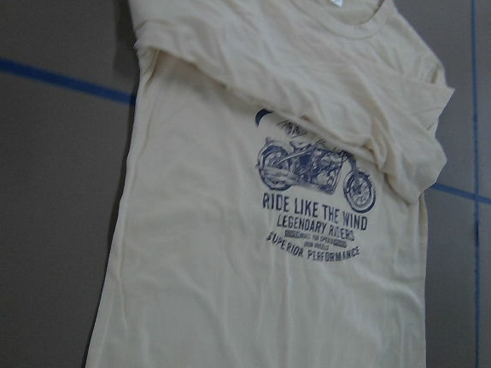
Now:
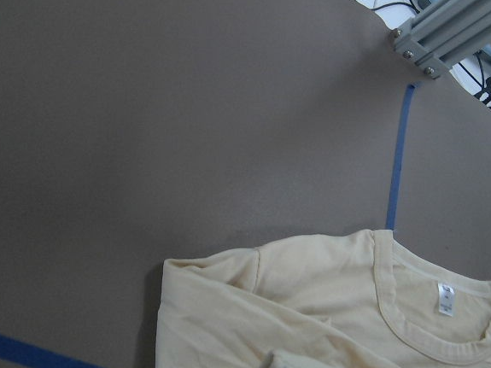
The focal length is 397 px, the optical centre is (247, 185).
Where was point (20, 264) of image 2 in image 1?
out of view
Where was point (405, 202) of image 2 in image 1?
out of view
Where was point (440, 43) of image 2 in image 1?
out of view
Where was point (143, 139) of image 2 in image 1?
out of view
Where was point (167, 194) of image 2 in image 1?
out of view
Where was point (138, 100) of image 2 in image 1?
out of view
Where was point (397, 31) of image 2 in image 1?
out of view
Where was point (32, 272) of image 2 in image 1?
[2, 7]
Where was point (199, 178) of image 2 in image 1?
out of view
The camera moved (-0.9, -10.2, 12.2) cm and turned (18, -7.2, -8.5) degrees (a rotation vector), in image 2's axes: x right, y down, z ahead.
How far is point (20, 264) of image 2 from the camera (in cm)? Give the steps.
In image 1: out of view, so can't triangulate
Depth by eye ≈ 21.6 cm
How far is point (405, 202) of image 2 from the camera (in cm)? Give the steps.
In image 1: out of view, so can't triangulate
Depth by eye ≈ 37.3 cm
